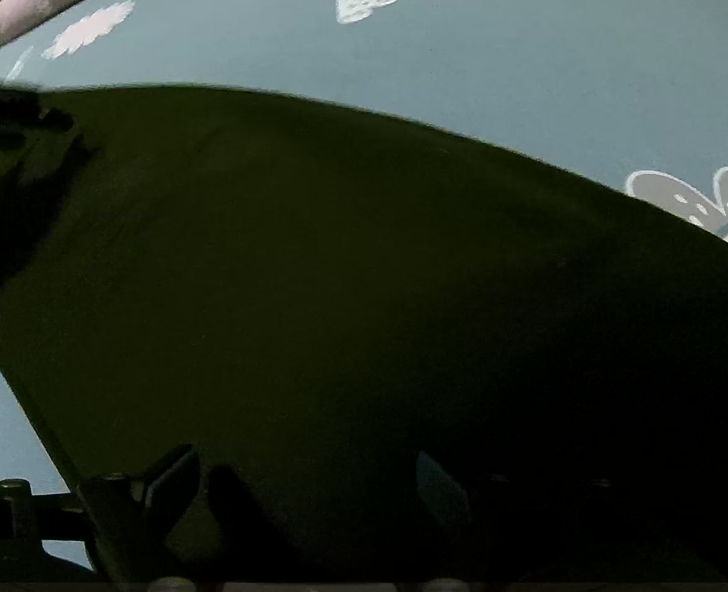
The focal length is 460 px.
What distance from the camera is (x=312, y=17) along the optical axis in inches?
12.95

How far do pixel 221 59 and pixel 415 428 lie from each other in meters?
0.307

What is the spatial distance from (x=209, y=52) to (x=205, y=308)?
10.15 inches

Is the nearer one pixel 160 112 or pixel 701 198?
pixel 701 198

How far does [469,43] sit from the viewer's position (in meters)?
0.278

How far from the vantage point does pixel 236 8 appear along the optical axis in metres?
0.372

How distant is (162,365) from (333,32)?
10.68 inches

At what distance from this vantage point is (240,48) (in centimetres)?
31.8

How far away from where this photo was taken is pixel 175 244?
0.200 metres

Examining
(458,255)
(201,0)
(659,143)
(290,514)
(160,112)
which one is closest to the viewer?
(290,514)

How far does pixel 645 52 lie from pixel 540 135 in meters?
0.161

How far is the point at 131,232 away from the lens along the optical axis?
208 mm

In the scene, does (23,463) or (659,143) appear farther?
(659,143)

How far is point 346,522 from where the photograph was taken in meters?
0.135

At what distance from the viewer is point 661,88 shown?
24.0 cm

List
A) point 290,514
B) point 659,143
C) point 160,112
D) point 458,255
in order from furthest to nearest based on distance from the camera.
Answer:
point 160,112 → point 659,143 → point 458,255 → point 290,514

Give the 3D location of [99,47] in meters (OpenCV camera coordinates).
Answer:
(-0.280, -0.289, 0.404)

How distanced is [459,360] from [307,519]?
0.239 feet

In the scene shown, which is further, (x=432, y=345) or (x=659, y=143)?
(x=659, y=143)

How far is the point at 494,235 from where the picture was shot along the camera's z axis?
17.5cm

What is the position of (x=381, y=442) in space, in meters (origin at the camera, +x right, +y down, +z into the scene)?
(0.006, 0.047, 0.145)

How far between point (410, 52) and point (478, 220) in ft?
0.539

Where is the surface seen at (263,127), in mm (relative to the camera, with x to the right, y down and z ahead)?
(-51, -91, 232)
